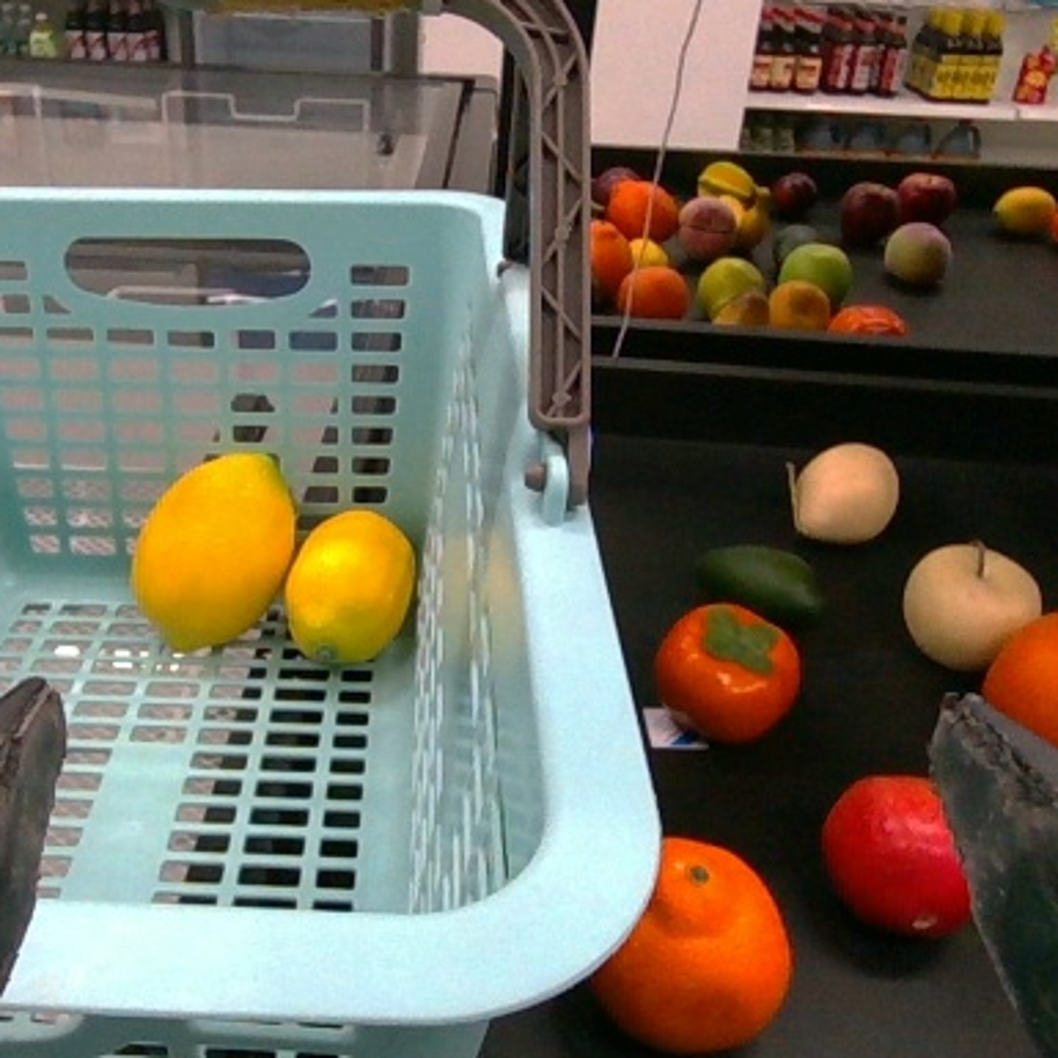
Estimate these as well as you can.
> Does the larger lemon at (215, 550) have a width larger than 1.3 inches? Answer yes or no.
Yes
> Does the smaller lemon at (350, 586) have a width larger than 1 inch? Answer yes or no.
Yes
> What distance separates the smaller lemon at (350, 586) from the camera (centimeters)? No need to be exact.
Around 46 centimeters
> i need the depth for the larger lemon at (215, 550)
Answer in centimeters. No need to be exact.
Around 46 centimeters
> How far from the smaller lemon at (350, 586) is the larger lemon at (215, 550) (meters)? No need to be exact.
Around 0.06 meters
